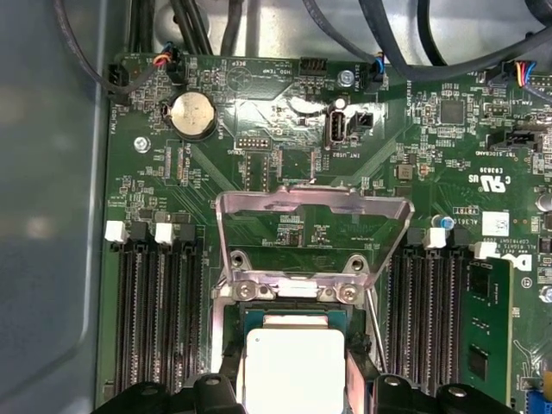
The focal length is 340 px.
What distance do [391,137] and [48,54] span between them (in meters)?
0.144

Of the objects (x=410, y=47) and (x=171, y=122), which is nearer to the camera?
(x=171, y=122)

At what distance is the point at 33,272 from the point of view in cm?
11.6

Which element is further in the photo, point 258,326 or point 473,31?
point 473,31

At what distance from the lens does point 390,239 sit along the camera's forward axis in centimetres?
16.1

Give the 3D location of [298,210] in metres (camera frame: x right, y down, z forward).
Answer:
(0.011, -0.001, 0.162)

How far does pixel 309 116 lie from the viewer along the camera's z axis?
162 millimetres

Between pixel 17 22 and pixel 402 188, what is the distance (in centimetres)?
15.9

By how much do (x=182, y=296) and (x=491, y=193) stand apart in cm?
15.5

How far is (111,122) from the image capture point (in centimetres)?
16.0

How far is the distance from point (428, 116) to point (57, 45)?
0.160 meters

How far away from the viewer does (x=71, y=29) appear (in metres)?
0.124

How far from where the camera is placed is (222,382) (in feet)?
0.337

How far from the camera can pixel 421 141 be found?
163 millimetres

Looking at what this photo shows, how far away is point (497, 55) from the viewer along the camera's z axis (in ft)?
0.507

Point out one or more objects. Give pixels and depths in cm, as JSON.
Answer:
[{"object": "green motherboard", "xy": [285, 120], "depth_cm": 16.2}]

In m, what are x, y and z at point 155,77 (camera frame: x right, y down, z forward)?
(-0.057, -0.064, 0.161)
